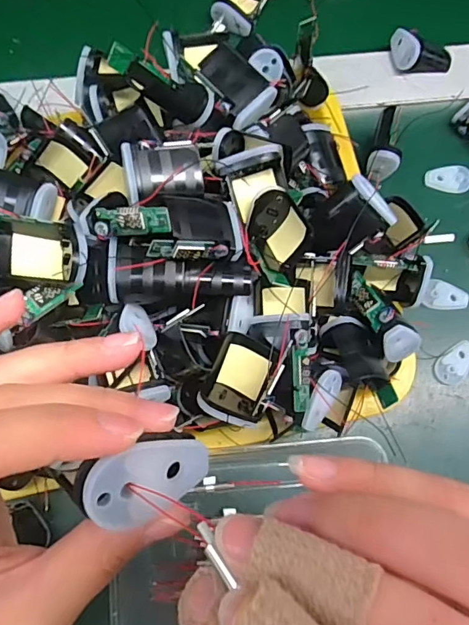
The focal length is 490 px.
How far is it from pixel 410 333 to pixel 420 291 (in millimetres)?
50

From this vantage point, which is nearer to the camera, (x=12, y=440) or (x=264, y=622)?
(x=264, y=622)

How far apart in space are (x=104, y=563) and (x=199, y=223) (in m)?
0.170

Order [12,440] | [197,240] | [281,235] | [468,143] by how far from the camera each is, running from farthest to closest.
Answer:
1. [468,143]
2. [281,235]
3. [197,240]
4. [12,440]

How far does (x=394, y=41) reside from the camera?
41.1 centimetres

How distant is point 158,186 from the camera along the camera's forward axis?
267mm

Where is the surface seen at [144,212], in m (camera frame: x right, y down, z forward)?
(-0.045, -0.050, 0.245)

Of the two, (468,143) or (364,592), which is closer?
(364,592)

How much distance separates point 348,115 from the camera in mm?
399

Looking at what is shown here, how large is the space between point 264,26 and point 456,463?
15.20 inches

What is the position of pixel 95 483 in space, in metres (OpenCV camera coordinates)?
(-0.034, 0.042, 0.118)

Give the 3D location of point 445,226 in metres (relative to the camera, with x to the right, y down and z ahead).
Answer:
(0.163, -0.066, 0.385)

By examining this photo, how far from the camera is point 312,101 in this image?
368mm

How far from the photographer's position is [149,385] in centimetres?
26.4

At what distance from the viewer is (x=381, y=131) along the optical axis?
37.2cm

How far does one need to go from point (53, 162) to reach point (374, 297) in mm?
210

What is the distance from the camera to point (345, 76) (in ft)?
1.349

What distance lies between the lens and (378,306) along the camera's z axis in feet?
0.929

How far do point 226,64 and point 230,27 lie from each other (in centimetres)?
16.6

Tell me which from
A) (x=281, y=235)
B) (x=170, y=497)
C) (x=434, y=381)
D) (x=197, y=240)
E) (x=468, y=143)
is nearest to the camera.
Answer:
(x=170, y=497)

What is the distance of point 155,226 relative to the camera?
246 mm

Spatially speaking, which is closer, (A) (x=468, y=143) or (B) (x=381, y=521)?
(B) (x=381, y=521)

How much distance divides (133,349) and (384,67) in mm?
372
